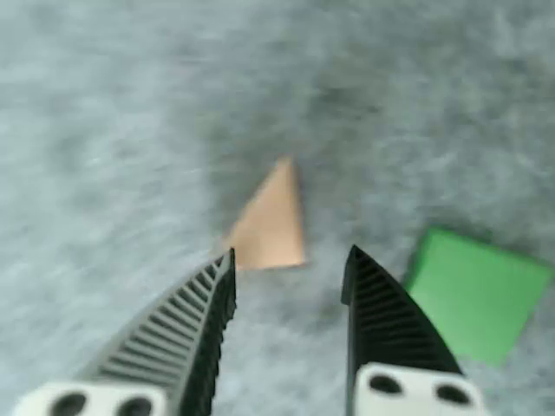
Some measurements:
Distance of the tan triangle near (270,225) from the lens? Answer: 0.129 m
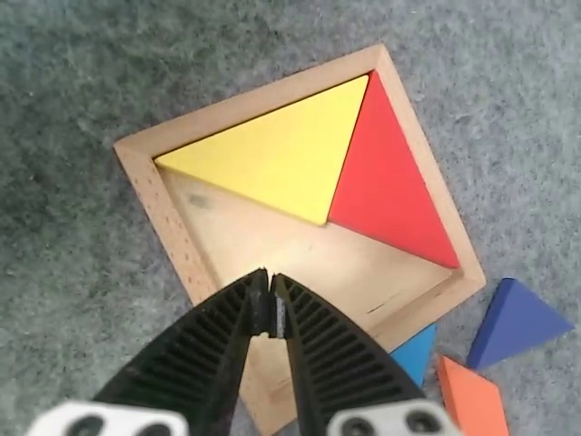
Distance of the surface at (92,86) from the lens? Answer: 0.150 m
